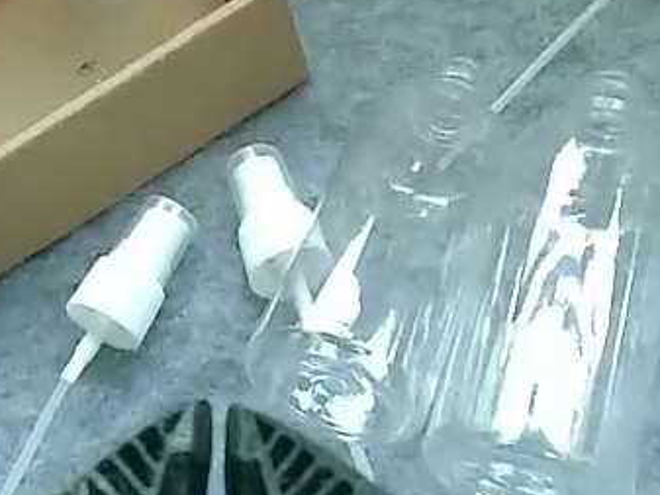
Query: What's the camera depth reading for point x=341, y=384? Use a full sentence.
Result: Seen from the camera, point x=341, y=384 lies at a depth of 22.5 centimeters.
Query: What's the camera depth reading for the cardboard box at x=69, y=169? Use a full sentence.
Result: Seen from the camera, the cardboard box at x=69, y=169 lies at a depth of 25.8 centimeters.
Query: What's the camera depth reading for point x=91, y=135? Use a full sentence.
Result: Seen from the camera, point x=91, y=135 lies at a depth of 25.5 centimeters.
